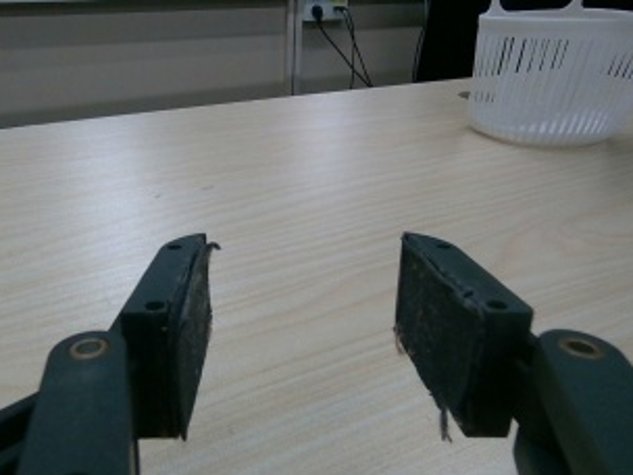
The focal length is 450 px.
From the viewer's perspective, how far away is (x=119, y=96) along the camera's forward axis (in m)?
1.435

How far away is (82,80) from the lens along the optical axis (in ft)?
4.438

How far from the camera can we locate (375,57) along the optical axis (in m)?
1.814

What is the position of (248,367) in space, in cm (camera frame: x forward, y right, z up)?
(17.8, -2.7, -5.2)

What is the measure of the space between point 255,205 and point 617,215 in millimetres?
239

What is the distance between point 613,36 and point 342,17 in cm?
144.4

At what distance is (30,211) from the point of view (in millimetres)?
277

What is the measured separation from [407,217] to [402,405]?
153 mm

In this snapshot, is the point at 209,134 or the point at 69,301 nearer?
the point at 69,301

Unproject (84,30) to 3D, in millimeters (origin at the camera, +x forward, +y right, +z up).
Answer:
(1290, -701, 627)

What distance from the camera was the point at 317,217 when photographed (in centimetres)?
29.2

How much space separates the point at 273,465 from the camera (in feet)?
0.471

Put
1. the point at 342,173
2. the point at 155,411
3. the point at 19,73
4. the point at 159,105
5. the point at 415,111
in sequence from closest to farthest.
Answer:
1. the point at 155,411
2. the point at 342,173
3. the point at 415,111
4. the point at 19,73
5. the point at 159,105

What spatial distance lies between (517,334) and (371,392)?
4.27 inches

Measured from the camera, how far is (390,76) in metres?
1.894

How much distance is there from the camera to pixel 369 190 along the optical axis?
332 mm

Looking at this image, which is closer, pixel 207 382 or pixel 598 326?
pixel 207 382

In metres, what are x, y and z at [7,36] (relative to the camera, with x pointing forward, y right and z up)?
(1.199, -0.887, 0.578)

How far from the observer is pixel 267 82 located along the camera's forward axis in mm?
1680

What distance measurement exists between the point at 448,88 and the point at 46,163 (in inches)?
20.11

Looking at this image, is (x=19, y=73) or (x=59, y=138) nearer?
(x=59, y=138)

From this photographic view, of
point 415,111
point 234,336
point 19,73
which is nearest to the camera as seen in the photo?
point 234,336

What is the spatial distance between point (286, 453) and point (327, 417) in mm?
20
